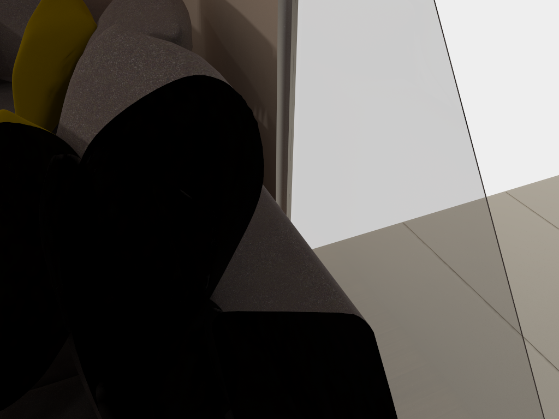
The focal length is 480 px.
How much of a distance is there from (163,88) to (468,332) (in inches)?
36.1

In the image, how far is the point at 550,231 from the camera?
226 cm

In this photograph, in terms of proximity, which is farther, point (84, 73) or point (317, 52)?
point (317, 52)

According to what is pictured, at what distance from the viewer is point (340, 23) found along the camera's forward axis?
117 cm

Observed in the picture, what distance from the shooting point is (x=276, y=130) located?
5.26ft

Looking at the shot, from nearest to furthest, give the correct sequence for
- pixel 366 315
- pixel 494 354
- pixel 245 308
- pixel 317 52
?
pixel 245 308 → pixel 494 354 → pixel 317 52 → pixel 366 315

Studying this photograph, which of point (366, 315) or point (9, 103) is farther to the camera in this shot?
point (9, 103)

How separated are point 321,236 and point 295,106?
1.39 ft

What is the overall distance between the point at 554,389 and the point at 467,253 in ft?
3.23

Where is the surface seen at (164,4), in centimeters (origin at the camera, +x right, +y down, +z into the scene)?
(-33, -58, 136)

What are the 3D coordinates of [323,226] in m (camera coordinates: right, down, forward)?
(0.14, 0.05, 1.53)

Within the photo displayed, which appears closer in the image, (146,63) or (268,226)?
(146,63)

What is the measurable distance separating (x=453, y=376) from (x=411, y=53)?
0.71 meters

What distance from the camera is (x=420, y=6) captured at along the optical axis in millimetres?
903

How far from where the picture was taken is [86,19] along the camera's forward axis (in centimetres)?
151

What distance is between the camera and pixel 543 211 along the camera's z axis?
2378mm

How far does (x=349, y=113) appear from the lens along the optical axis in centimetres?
123

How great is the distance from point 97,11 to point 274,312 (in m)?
1.84

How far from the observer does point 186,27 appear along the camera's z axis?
1.29 m

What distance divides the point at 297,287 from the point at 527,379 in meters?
0.45

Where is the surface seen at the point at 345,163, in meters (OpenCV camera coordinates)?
(0.18, -0.12, 1.31)

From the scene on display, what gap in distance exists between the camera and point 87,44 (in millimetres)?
1483

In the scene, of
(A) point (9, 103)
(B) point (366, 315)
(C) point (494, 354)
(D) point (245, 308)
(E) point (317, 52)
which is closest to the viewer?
(D) point (245, 308)
